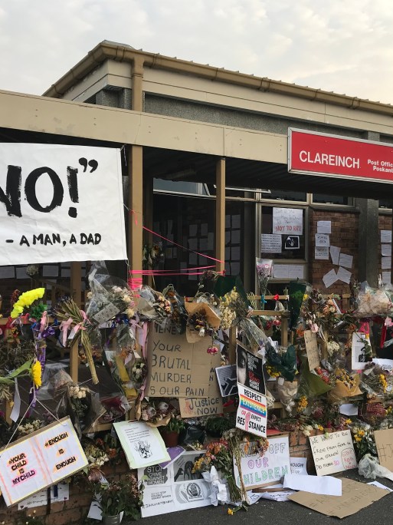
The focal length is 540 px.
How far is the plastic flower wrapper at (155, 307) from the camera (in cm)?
401.2
